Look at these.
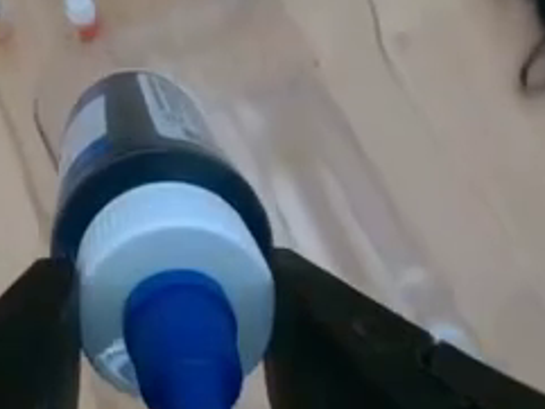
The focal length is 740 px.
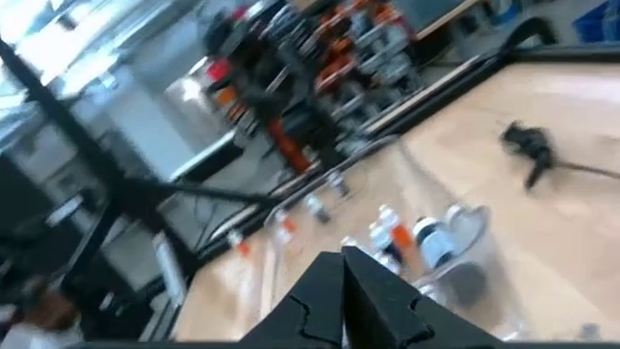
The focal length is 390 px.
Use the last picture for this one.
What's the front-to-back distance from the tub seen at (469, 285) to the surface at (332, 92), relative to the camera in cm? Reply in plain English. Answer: Just about 204.4 centimetres.
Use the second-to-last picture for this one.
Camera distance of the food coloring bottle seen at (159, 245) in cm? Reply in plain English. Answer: Around 9.1 centimetres.
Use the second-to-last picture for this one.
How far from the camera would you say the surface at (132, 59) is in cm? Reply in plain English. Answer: 43.6 centimetres.
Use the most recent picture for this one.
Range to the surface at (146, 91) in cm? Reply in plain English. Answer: The camera is 410.7 centimetres from the surface at (146, 91).
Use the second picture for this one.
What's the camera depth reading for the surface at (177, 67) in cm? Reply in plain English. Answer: The depth is 405.8 centimetres.
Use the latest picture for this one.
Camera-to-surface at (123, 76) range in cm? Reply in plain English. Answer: 407.2 centimetres or so.
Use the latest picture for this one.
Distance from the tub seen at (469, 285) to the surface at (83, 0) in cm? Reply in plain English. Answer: Roughly 454.9 centimetres.
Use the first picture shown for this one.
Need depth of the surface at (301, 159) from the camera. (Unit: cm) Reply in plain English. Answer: 42.7 centimetres or so.
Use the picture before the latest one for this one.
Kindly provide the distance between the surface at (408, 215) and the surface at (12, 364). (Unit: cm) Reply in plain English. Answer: About 36.7 centimetres apart.
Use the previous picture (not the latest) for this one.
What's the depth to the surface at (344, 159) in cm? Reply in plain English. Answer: Roughly 42.9 centimetres.
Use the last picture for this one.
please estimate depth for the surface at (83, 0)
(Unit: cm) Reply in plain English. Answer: Maybe 380.4 centimetres.
